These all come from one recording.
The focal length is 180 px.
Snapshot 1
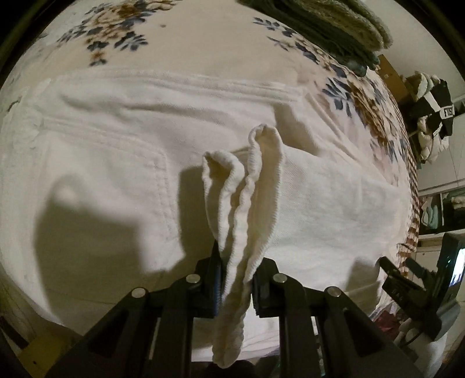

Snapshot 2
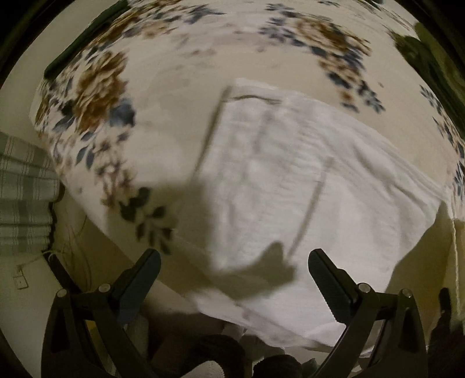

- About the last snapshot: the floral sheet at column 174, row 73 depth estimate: 6 inches
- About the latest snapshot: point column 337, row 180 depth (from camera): 6 inches
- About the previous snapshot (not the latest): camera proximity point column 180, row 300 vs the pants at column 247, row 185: point column 180, row 300
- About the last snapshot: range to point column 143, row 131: 6 inches
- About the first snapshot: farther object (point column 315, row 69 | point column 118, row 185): point column 315, row 69
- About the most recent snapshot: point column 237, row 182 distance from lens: 6 inches
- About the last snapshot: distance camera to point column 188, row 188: 6 inches
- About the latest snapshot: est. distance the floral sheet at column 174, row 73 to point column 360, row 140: 8 inches
